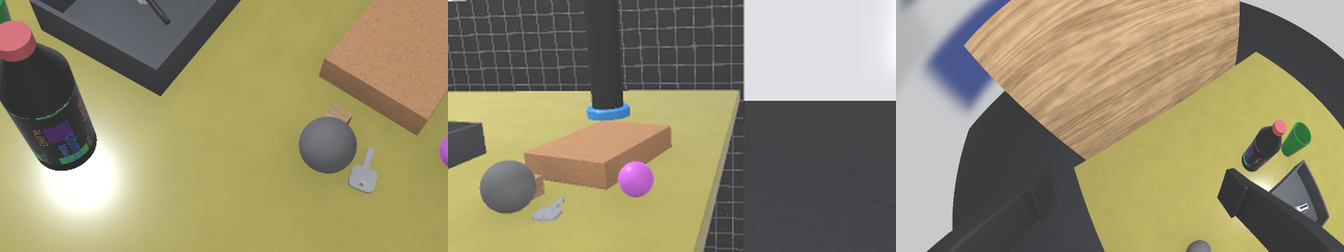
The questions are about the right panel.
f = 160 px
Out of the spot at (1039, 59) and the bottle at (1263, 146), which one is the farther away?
The spot at (1039, 59).
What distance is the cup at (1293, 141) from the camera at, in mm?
About 228mm.
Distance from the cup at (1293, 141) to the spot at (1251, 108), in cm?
About 19.0cm.
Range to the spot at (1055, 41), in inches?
About 13.2in.
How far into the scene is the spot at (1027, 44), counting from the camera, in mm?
About 307mm.
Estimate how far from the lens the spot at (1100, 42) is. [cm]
About 38.9cm.
